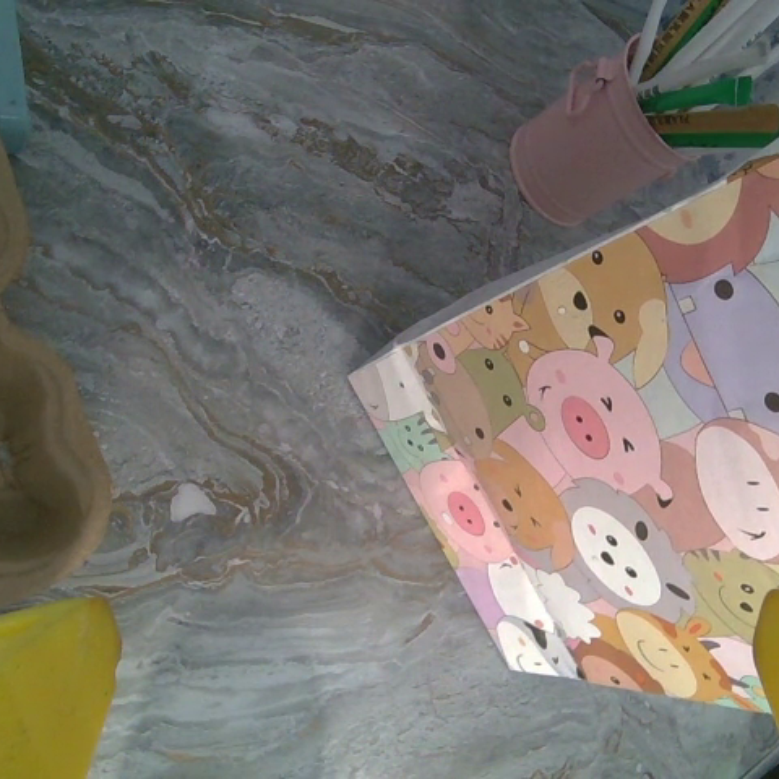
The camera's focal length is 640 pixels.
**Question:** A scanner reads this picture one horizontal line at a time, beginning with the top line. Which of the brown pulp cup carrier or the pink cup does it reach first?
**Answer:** The pink cup

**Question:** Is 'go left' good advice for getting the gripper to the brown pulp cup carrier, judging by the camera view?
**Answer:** Yes

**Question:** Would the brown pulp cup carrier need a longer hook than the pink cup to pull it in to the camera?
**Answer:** No

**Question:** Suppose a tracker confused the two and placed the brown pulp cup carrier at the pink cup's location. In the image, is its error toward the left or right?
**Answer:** Right

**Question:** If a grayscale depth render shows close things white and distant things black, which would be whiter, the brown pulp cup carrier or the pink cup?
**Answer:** The brown pulp cup carrier

